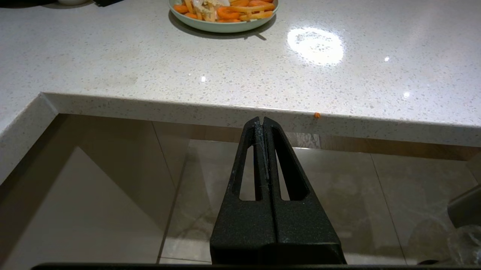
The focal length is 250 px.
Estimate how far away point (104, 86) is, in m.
0.306
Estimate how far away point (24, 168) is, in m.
0.315
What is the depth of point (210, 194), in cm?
117.1
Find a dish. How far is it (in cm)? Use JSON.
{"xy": [229, 25], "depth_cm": 36.8}
